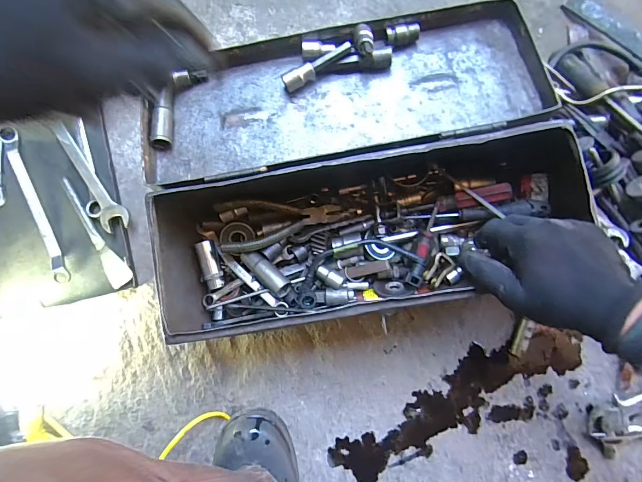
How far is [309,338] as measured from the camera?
0.500 m

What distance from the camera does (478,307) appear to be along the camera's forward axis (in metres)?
0.490

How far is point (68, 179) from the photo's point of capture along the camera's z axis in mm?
525

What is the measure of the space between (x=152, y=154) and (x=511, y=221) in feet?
1.272

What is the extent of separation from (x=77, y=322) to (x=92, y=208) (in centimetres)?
16.0

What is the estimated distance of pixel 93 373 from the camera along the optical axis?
20.44 inches

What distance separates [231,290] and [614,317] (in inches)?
15.69

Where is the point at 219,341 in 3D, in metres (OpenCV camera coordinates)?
(-0.143, 0.141, 0.513)

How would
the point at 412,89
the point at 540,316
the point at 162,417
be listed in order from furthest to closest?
the point at 162,417 > the point at 412,89 > the point at 540,316

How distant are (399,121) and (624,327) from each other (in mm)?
278

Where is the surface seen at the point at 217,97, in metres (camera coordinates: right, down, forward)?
(-0.123, -0.173, 0.430)

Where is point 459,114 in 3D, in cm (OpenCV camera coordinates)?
(15.5, -14.2, 39.5)

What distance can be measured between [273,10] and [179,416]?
0.602 m

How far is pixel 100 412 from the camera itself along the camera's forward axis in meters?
0.511

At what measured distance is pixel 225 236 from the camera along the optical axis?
18.67 inches

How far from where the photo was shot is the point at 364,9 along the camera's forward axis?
53.0 centimetres

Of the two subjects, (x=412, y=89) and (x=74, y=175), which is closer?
(x=412, y=89)

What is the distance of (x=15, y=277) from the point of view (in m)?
0.509

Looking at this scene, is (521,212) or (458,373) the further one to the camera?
(458,373)

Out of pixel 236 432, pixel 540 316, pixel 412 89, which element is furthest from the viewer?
pixel 236 432

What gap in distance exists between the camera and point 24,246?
1.712 feet

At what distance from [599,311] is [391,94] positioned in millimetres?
296

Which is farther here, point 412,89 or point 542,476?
point 542,476
